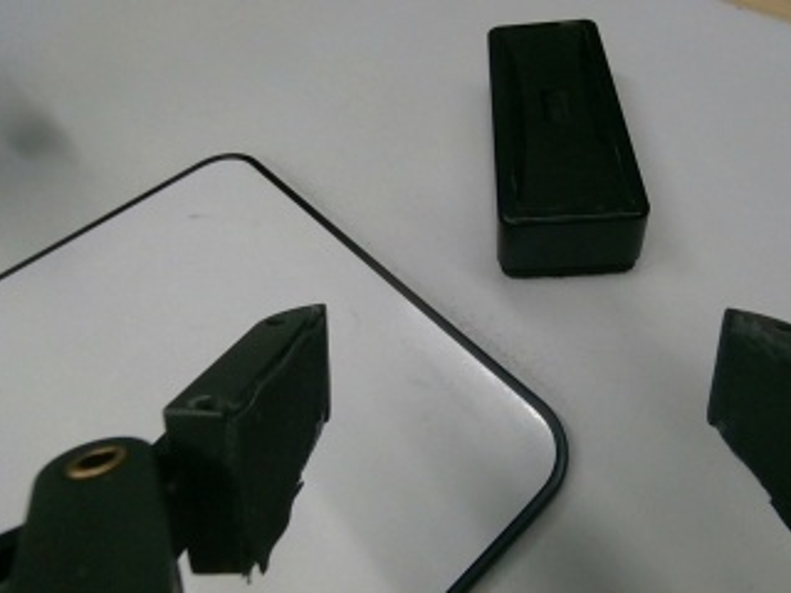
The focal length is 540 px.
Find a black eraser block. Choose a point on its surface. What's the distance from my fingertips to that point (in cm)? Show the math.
Where the fingertips would meet: pixel (508, 327), depth ≈ 11.2 cm
Black eraser block: pixel (569, 191), depth ≈ 17.8 cm
Ahead = object depth - fingertip depth = 17.8 - 11.2 = 6.6 cm
Right of the fingertips ≈ 2.5 cm
Down from the fingertips ≈ -4.1 cm
Total distance = √(ahead² + right² + down²) = √(6.6² + 2.5² + (-4.1)²) = 8.2 cm
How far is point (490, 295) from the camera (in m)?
0.189
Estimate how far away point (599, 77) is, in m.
0.212
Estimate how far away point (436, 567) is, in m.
0.137
